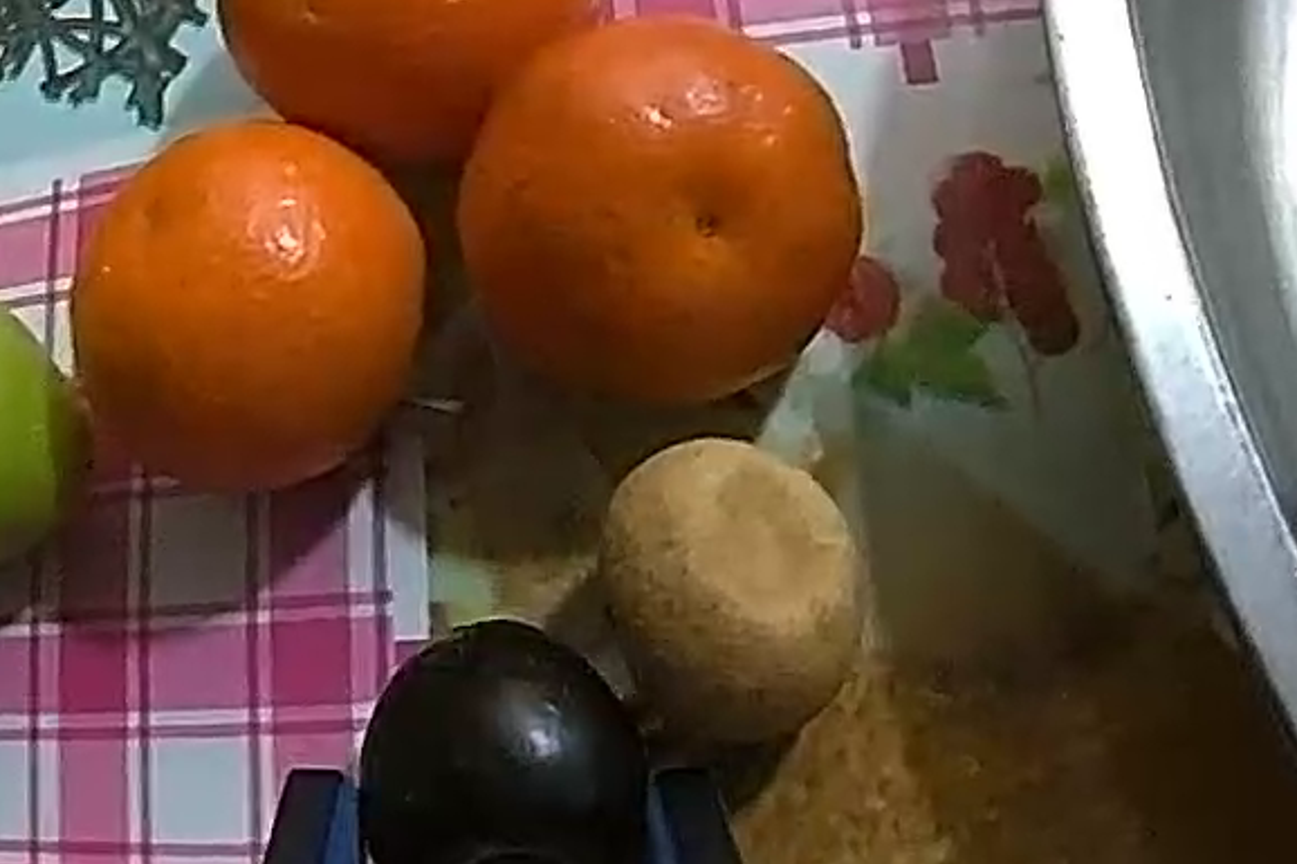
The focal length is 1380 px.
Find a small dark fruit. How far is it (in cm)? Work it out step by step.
Pixel: (501, 759)
Opposite edges: (361, 746), (644, 797)
Apparent span = sqrt((644 - 361)^2 + (797 - 746)^2) = 288 px
True span ≈ 2.5 cm
Depth = focal length * true span / apparent span = 1380 * 2.5 / 288 = 12.0 cm
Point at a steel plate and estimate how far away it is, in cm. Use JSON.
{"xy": [1206, 261], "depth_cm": 10.5}
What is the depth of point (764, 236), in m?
0.116
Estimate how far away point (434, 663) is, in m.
0.122
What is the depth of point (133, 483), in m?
0.154
